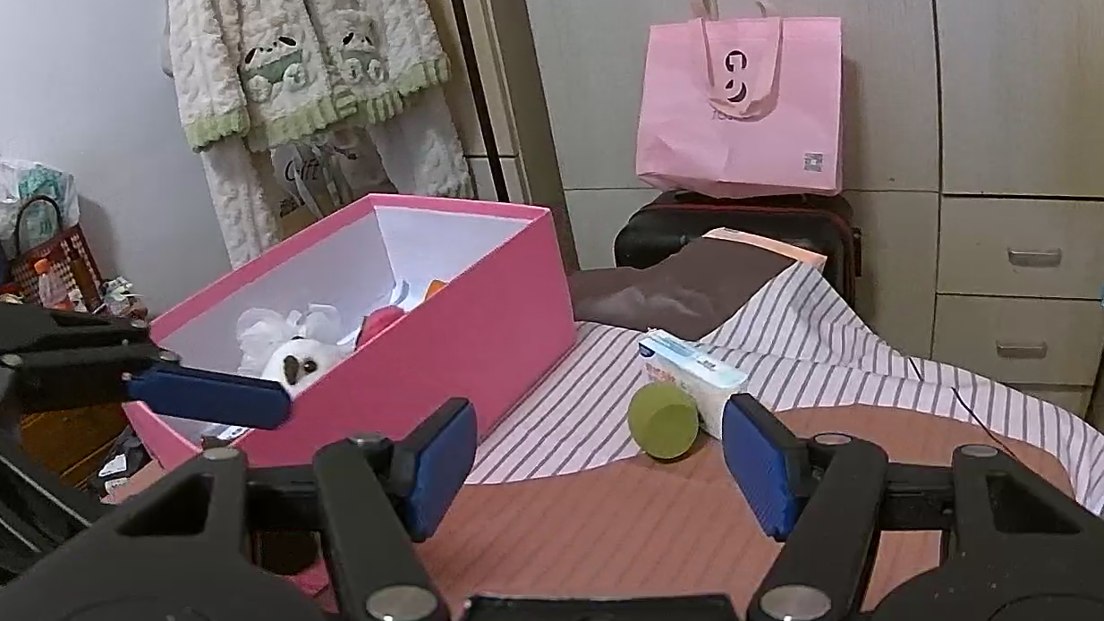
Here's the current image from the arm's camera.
How far from the camera would you say the black suitcase at (679,216) is (centimetres)?
Answer:
104.9 centimeters
Give the depth of the sponge at (659,413) relative to the camera. Give it in centimetres.
Answer:
37.3 centimeters
Teleop here, how wide is the sponge at (659,413) so I can set the jaws (centimetres)?
Answer:
4.1 centimeters
How far from the camera would you say the knitted cardigan at (301,26) is (centimetres)?
Answer:
111.5 centimeters
